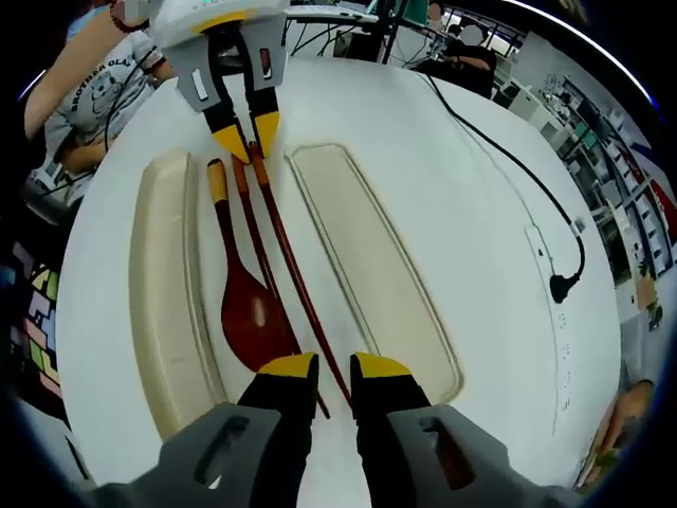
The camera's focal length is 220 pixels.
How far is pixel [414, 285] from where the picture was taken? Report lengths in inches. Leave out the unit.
6.0

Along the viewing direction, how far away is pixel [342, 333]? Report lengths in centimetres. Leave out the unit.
13.2

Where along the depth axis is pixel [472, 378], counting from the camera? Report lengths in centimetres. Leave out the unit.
12.6

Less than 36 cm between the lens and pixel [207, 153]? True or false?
True

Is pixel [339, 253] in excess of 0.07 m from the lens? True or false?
True

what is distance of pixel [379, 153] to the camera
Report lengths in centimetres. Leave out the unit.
20.5

